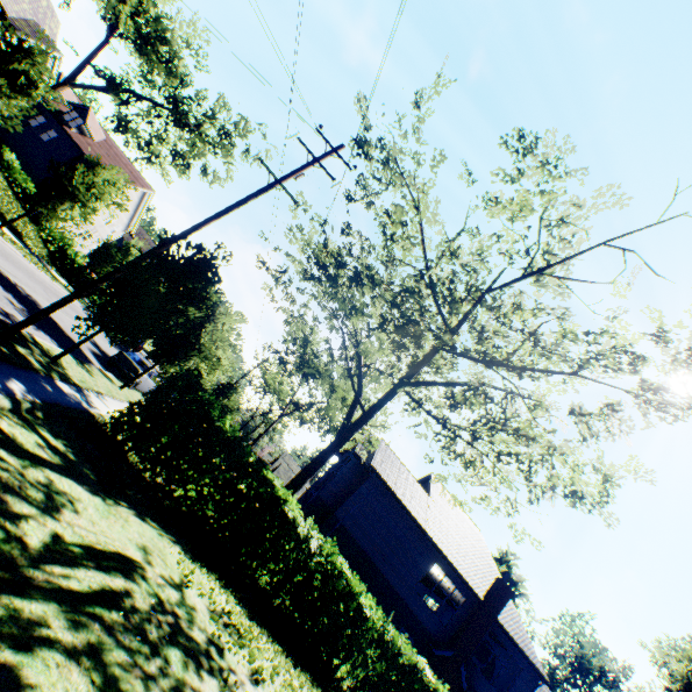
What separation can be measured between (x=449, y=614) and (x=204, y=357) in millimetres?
28926

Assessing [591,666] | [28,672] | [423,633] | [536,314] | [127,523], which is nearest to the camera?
[28,672]

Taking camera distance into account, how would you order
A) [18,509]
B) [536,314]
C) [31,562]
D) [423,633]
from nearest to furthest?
[31,562], [18,509], [536,314], [423,633]

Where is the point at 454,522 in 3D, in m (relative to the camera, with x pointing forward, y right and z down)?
(26.04, 7.44, 12.18)

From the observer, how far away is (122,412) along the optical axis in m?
11.8

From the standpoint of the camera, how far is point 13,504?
540cm

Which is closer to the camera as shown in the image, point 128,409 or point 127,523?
point 127,523

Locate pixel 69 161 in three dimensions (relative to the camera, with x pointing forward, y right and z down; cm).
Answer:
(3726, -2840, -1899)

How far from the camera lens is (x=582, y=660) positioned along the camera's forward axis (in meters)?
60.4

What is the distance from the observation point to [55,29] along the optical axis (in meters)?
31.3

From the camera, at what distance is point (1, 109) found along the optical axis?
1420 centimetres

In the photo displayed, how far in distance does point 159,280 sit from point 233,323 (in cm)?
843

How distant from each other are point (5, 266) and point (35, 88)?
24.0 feet

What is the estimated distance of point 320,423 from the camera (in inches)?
1763

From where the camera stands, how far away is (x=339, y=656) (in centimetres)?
1130

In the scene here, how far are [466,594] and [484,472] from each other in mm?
14094

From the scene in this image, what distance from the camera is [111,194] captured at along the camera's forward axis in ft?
68.7

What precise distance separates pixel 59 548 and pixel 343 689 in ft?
34.4

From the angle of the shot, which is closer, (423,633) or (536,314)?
(536,314)

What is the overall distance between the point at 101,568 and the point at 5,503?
1.69m

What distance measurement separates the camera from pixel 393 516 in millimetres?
22275

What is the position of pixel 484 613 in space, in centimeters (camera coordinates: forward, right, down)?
(2169, 790, 1530)

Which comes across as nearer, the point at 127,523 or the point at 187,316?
the point at 127,523
